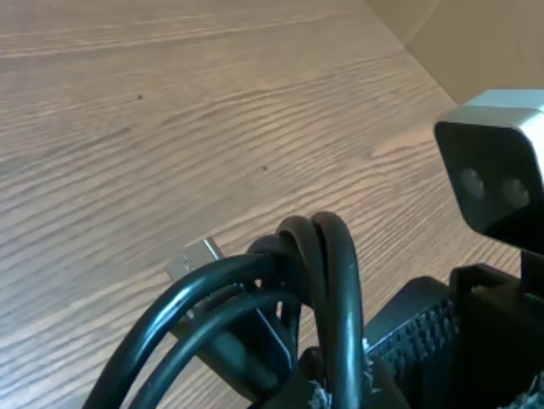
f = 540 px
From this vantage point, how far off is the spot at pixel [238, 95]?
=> 22.5 inches.
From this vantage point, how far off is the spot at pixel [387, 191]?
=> 23.4 inches.
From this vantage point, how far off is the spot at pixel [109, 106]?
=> 19.2 inches.
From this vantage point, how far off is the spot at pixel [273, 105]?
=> 23.1 inches.
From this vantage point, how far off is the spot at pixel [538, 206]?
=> 5.3 inches.
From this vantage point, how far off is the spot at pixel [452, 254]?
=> 22.9 inches.
